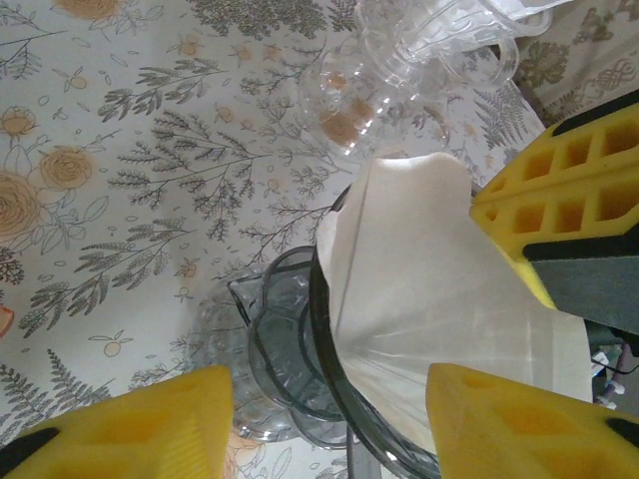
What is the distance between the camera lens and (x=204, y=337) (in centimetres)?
24.8

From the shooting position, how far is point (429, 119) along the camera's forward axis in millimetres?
435

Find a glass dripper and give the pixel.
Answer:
(285,374)

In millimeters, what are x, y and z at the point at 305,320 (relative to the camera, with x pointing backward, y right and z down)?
(-174, -8, 36)

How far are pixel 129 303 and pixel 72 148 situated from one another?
10.7 cm

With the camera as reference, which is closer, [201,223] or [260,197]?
[201,223]

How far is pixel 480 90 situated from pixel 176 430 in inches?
21.74

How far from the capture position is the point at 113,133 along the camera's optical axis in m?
0.262

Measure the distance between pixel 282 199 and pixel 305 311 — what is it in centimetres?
15.2

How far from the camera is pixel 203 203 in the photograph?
10.92 inches

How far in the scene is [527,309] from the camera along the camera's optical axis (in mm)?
146

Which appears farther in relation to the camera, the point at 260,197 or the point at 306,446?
the point at 260,197

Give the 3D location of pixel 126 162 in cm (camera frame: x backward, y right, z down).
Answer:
(-26.0, -13.2, -5.3)

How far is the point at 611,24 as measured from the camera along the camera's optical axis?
505 mm

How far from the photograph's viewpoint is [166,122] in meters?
0.283

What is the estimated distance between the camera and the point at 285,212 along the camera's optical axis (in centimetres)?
30.8

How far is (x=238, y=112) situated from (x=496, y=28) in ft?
0.638
